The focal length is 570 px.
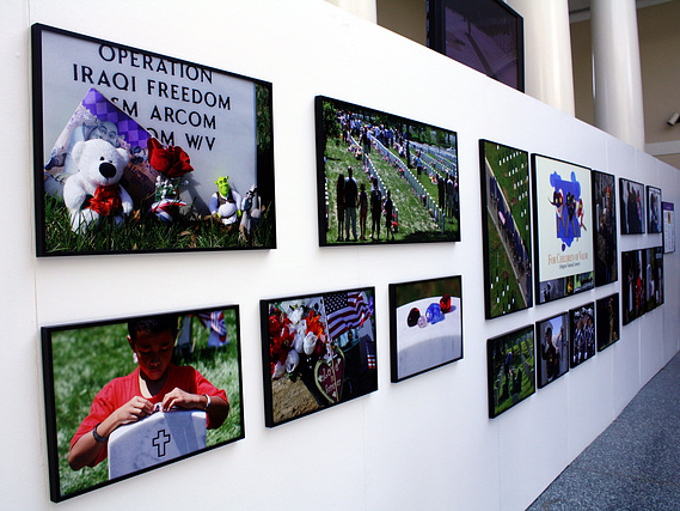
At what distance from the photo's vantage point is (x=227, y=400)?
6.41ft

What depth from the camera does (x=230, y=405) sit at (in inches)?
77.2

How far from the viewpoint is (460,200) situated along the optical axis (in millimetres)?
3397

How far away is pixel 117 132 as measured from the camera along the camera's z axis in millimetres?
1651

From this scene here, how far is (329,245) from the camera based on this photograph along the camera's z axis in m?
2.39

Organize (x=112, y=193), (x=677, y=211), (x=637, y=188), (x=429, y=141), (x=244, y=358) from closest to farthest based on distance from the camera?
(x=112, y=193), (x=244, y=358), (x=429, y=141), (x=637, y=188), (x=677, y=211)

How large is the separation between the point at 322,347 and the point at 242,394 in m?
0.46

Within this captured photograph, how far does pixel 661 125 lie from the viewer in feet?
49.1

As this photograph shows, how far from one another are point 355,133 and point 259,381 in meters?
1.17

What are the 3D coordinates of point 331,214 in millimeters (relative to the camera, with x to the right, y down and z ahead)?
(-36, -173, 2412)

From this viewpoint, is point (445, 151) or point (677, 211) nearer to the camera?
point (445, 151)

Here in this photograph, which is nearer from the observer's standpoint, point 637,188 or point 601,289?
point 601,289

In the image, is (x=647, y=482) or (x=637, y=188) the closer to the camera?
(x=647, y=482)

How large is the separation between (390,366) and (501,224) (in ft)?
5.03

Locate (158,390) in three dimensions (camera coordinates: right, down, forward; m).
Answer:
(-0.56, 0.42, 1.74)

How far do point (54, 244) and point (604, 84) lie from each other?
9.35 m

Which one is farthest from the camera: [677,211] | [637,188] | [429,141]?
[677,211]

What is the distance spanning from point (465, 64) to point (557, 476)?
333 centimetres

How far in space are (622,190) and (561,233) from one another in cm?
222

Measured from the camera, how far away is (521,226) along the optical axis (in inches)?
161

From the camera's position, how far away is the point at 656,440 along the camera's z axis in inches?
217

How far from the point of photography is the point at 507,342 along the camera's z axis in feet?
12.5

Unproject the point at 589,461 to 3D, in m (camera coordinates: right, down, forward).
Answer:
(2.19, 1.80, 5.00)
